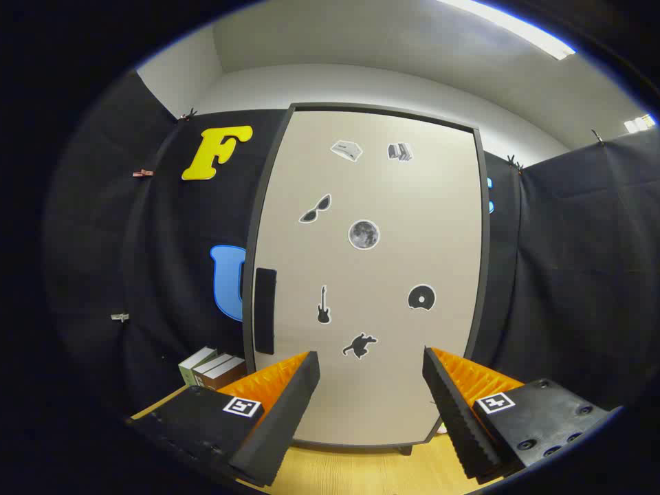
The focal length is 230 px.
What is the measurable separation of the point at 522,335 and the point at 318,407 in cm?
93.8

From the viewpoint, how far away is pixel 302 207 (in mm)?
342

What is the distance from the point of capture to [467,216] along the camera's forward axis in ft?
1.010

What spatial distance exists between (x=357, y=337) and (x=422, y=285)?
134 millimetres

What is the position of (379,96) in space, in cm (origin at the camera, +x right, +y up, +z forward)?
(25.5, 113.1, 112.4)

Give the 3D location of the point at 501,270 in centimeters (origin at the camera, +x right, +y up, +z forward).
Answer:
(83.7, -12.5, 87.2)

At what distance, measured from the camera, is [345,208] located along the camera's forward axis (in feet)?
1.094

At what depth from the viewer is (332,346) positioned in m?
0.316

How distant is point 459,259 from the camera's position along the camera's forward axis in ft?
0.995

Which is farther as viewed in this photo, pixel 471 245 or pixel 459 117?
pixel 459 117

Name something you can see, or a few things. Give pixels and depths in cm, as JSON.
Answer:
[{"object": "shut beige cabinet door", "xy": [406, 206], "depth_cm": 32.3}]

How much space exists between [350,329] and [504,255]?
100.4 centimetres

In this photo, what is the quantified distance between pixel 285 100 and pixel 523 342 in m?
1.959

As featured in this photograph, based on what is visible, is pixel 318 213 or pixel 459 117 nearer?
pixel 318 213

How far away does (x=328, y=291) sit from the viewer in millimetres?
324

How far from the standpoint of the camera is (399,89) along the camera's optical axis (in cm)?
113.3

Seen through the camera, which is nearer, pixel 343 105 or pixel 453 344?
pixel 453 344

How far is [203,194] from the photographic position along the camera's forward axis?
919 millimetres
